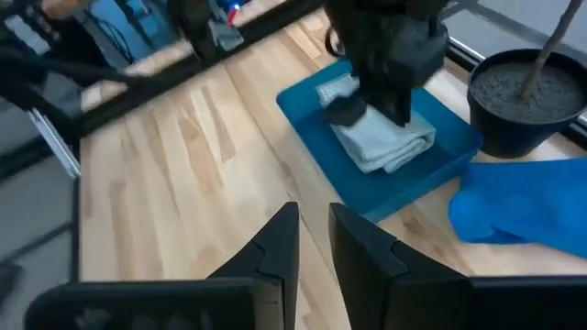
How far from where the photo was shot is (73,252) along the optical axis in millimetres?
510

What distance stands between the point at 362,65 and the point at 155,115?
49.7 cm

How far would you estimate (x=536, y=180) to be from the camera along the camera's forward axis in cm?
36.4

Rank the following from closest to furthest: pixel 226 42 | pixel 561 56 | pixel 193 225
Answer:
pixel 561 56, pixel 193 225, pixel 226 42

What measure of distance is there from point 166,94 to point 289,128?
342 mm

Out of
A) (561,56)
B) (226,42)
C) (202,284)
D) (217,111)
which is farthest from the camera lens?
(226,42)

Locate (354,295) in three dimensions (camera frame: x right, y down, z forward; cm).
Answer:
(1.7, 3.6, 8.1)

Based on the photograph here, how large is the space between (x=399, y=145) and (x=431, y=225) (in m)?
0.115

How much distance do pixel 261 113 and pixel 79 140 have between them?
444 millimetres

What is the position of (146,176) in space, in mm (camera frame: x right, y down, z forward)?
(-276, 24, 564)

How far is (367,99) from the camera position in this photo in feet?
1.192

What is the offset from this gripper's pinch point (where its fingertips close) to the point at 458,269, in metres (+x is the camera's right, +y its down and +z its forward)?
(0.184, 0.105, 0.237)

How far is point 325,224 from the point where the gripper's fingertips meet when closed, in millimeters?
320

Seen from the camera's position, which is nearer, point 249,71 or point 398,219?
point 398,219

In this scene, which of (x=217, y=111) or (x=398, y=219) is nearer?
(x=398, y=219)

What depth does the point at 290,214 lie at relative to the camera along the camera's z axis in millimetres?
93

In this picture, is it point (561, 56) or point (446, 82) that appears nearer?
point (561, 56)

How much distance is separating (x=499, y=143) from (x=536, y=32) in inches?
70.40

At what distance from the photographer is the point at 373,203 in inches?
16.32

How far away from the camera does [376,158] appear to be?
1.375 feet

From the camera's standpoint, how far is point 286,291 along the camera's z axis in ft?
0.208

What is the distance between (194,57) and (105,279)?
508 mm

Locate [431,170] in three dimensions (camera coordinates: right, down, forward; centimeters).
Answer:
(19.6, 0.8, 41.8)

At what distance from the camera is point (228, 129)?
1.883ft

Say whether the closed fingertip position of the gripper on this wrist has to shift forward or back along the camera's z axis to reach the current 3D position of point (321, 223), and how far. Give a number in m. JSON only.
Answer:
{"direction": "forward", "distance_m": 0.313}

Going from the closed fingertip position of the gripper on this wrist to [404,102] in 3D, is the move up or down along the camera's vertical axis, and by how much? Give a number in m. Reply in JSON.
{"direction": "up", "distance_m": 0.099}

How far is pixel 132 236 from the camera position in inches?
19.49
